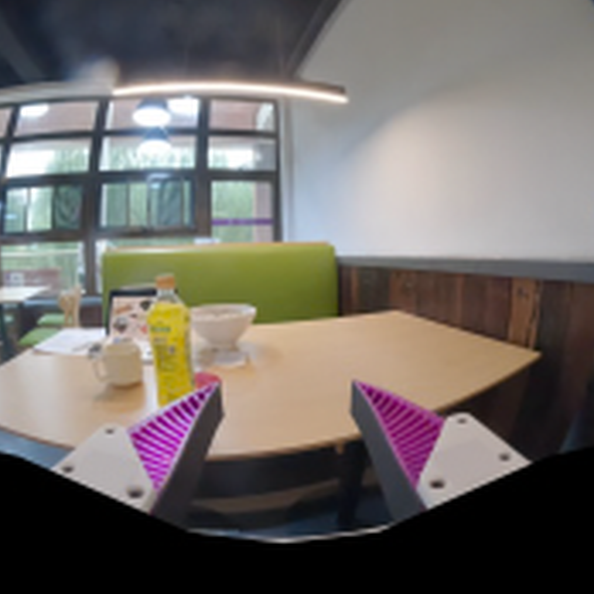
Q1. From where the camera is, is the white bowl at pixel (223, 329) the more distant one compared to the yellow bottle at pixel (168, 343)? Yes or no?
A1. Yes

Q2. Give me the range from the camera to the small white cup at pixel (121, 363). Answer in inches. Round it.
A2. About 19 inches

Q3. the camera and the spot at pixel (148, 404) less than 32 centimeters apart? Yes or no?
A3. No

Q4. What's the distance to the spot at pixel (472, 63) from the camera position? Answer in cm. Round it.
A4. About 68 centimeters

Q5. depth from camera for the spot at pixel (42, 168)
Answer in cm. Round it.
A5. About 222 centimeters

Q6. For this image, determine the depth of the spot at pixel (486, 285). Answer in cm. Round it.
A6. About 76 centimeters

